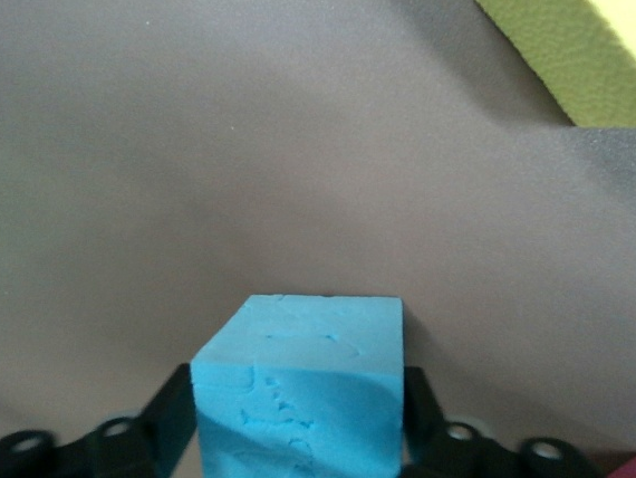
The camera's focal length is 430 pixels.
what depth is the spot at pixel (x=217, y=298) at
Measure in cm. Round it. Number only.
19
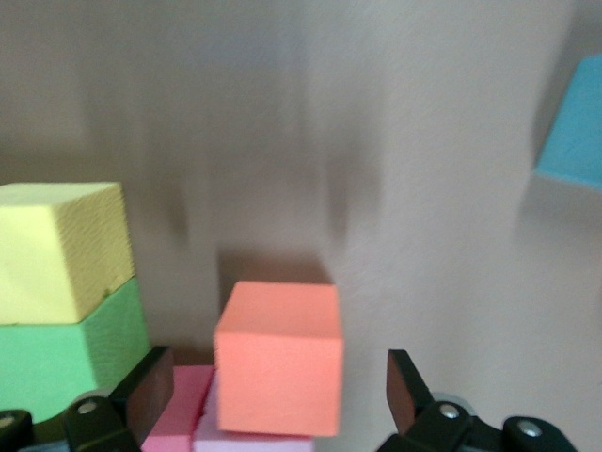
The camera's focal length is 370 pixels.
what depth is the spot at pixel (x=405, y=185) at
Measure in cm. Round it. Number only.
21
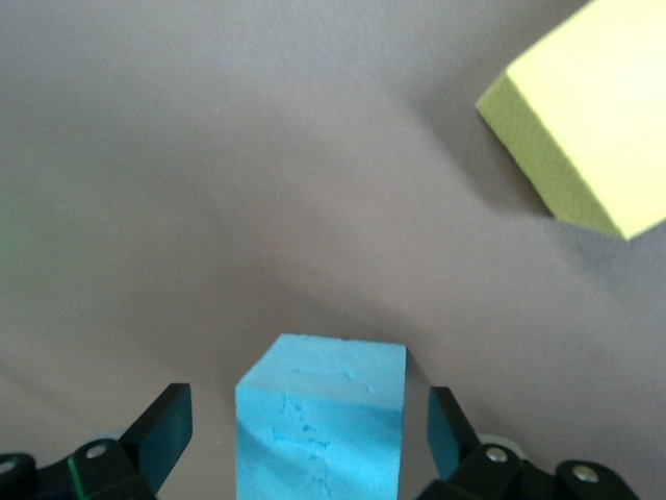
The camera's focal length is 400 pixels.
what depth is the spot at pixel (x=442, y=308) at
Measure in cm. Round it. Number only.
18
